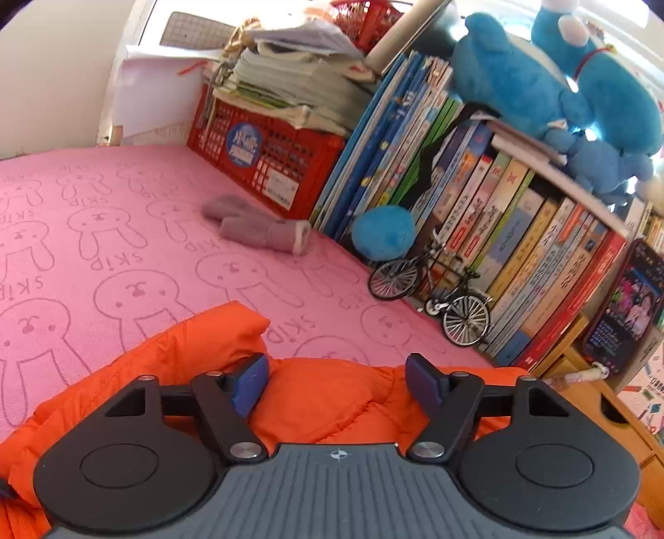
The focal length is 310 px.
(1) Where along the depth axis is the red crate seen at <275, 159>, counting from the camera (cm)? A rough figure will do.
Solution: 43 cm from the camera.
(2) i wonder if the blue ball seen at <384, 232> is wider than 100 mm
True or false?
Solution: false
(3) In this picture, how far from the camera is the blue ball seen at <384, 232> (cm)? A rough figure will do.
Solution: The blue ball seen at <384, 232> sits about 35 cm away.
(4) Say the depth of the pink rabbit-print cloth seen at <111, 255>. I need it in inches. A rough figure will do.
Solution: It's 9 in away.
